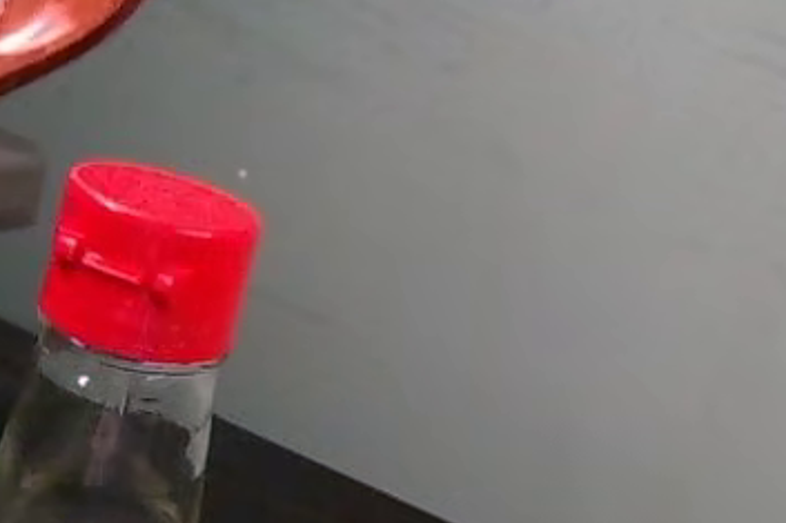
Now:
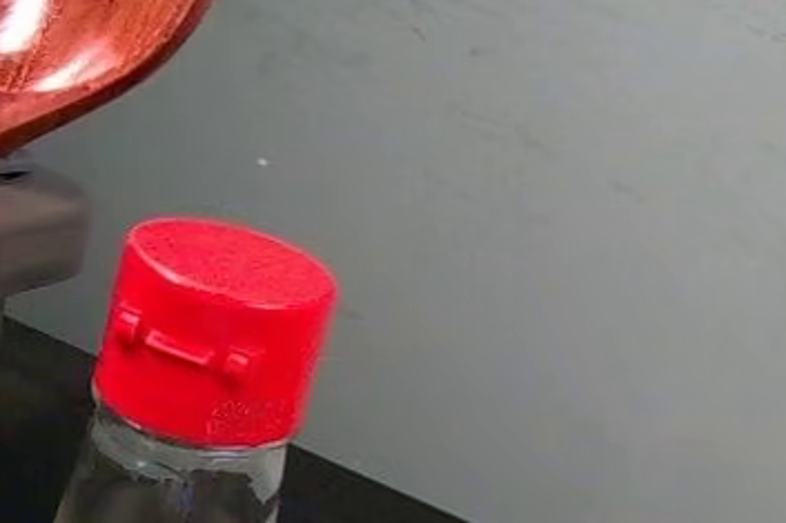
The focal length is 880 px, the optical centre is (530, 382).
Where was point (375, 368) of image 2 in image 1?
[348, 373]
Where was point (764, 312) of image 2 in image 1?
[729, 320]
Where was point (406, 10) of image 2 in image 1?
[381, 22]
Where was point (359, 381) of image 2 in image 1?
[332, 386]
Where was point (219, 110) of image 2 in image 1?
[197, 117]
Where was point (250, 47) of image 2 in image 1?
[229, 57]
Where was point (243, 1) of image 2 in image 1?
[223, 11]
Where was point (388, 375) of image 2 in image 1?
[361, 379]
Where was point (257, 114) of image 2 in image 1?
[234, 122]
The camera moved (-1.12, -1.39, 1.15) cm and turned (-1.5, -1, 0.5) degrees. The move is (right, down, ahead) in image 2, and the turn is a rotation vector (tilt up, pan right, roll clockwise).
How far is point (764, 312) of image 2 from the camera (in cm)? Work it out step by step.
Match in image 1: (729, 320)
Lens distortion: small
Without the rotation = (729, 320) rotated by (1.5, 1, -0.5) degrees = (745, 295)
Disparity in x = 745 - 764 = -19 px
Pixels from centre = 745 - 530 = 215 px
Depth = (focal length × move right - pixels from centre × move ahead) / disparity = (880 × (-1.12) - 215 × 1.15) / (-19) = (-985.6 - 247.25) / (-19) = -1232.85 / (-19) = 64.9 cm
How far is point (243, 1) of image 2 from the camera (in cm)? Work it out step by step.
Match in image 1: (223, 11)
Lens distortion: small
Without the rotation = (223, 11) rotated by (1.5, 1, -0.5) degrees = (233, -11)
Disparity in y = -11 - 1 = -12 px
Pixels from centre = -11 - 382 = -393 px
Depth = (focal length × move down - pixels from centre × move ahead) / disparity = (880 × (-1.39) - (-393) × 1.15) / (-12) = (-1223.2 - (-451.95)) / (-12) = -771.25 / (-12) = 64.3 cm
